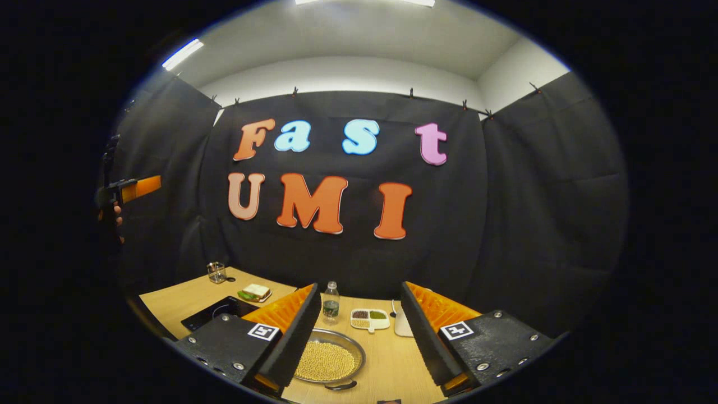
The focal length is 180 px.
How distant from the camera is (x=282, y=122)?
87.8 centimetres

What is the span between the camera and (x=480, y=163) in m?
0.764

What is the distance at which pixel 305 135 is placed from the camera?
86.5cm

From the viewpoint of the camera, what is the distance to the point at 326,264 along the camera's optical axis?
0.916m

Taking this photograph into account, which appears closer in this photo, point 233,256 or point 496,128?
point 496,128

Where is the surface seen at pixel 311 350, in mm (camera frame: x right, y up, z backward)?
(-134, -467, -427)

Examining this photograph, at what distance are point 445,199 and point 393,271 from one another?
0.475 meters

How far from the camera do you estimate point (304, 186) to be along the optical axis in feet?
2.904

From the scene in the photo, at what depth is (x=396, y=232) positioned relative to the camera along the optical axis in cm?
84.4

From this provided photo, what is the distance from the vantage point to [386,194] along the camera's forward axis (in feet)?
2.723

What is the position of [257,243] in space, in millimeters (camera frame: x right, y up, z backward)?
(-550, -156, -946)

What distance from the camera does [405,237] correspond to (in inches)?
33.41

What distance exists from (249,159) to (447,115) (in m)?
1.154

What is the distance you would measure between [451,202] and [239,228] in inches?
46.09

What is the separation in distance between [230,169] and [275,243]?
23.24 inches

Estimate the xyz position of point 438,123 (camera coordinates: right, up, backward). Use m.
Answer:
(0.445, 0.575, -0.776)

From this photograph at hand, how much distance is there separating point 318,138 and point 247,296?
95.4cm

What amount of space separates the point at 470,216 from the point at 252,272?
1.284 m

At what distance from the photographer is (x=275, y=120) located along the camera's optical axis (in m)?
0.879
